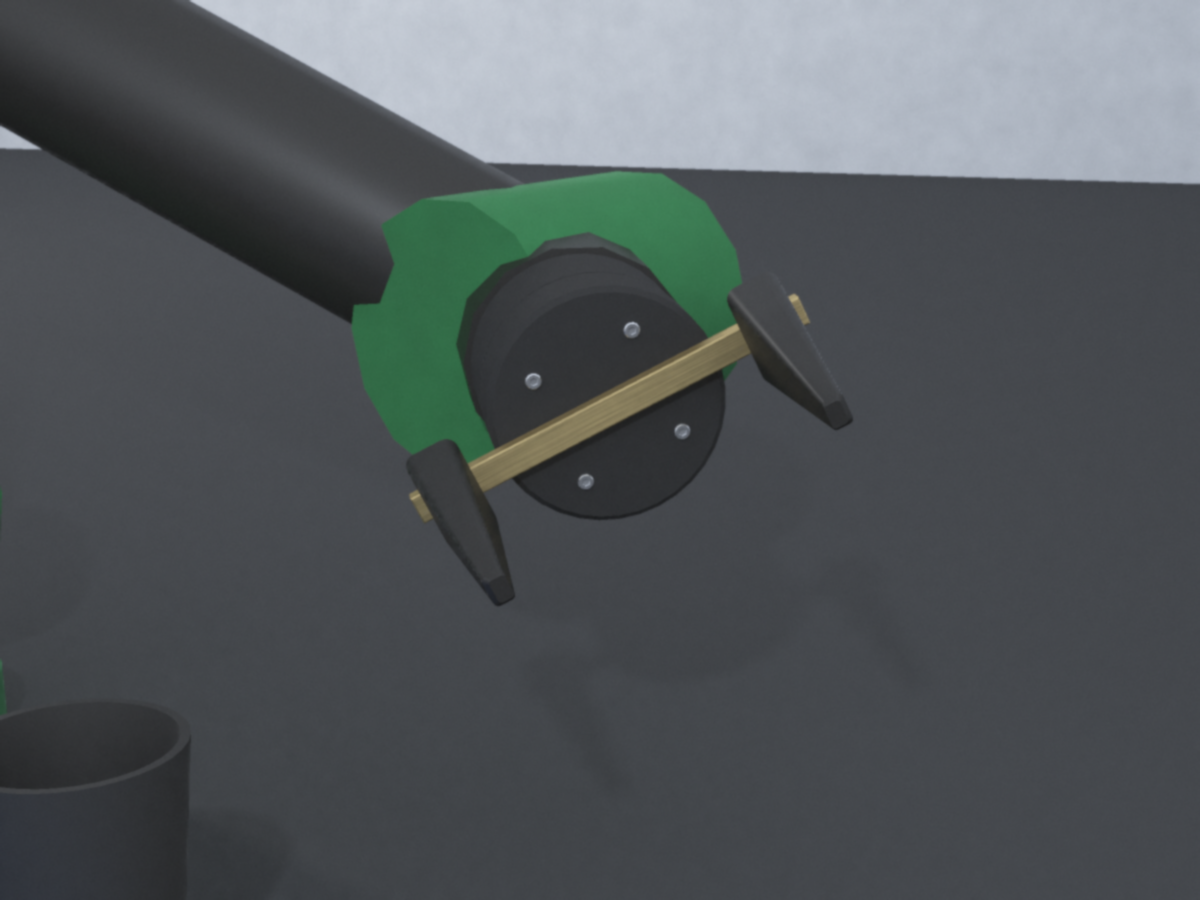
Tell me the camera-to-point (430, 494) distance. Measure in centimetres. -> 53
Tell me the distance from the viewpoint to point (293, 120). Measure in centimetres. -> 68
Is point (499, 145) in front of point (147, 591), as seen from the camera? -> No.
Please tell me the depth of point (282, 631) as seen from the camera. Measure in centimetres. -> 93
